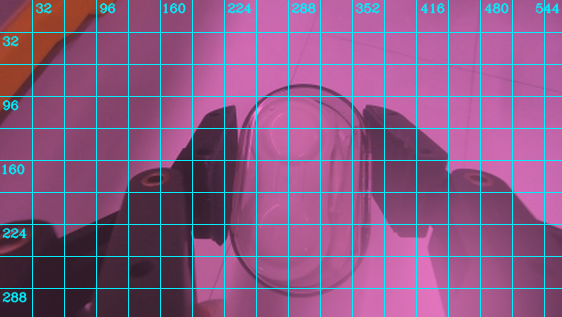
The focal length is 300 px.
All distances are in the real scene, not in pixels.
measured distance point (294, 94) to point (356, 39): 10 centimeters
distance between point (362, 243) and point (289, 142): 4 centimeters
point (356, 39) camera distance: 17 centimeters
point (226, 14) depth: 18 centimeters
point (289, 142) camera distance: 8 centimeters
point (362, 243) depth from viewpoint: 9 centimeters
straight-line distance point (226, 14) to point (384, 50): 10 centimeters
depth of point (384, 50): 17 centimeters
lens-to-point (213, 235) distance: 9 centimeters
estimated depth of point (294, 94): 9 centimeters
